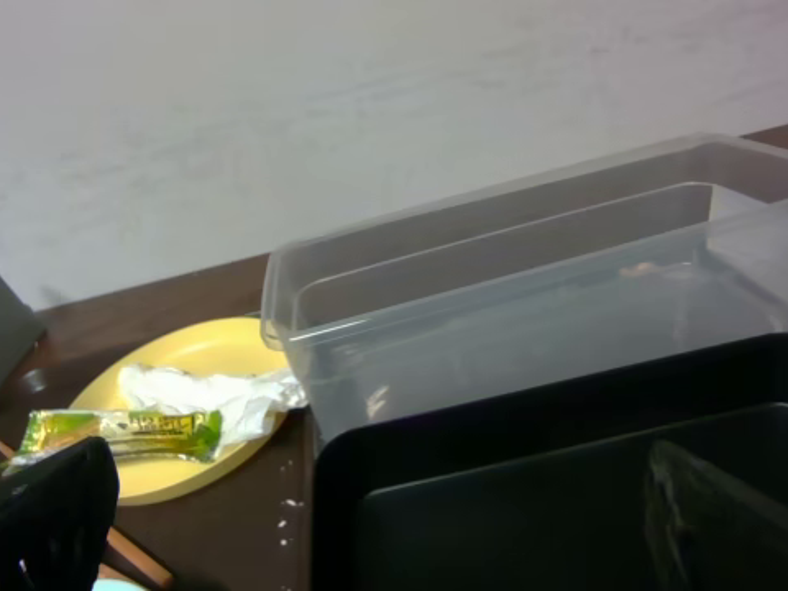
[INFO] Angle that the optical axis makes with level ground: 30 degrees
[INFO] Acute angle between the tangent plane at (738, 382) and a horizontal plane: 82 degrees
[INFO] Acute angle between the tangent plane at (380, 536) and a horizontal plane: 1 degree
